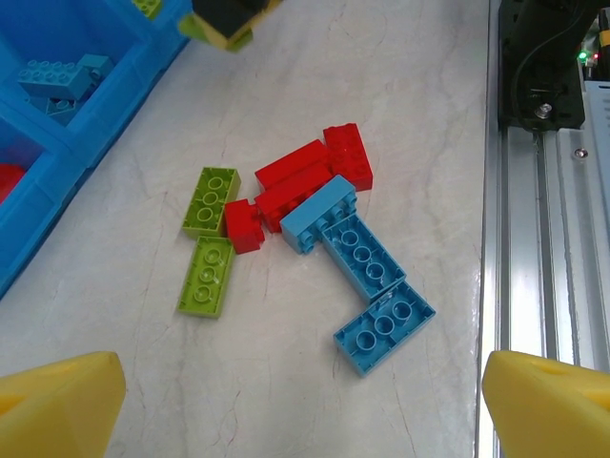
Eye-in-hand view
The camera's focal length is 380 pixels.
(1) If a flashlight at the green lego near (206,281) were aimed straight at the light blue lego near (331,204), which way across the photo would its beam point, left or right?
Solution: right
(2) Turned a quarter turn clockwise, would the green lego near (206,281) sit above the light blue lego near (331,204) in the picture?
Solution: yes
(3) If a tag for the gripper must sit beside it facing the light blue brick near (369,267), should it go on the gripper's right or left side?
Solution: right
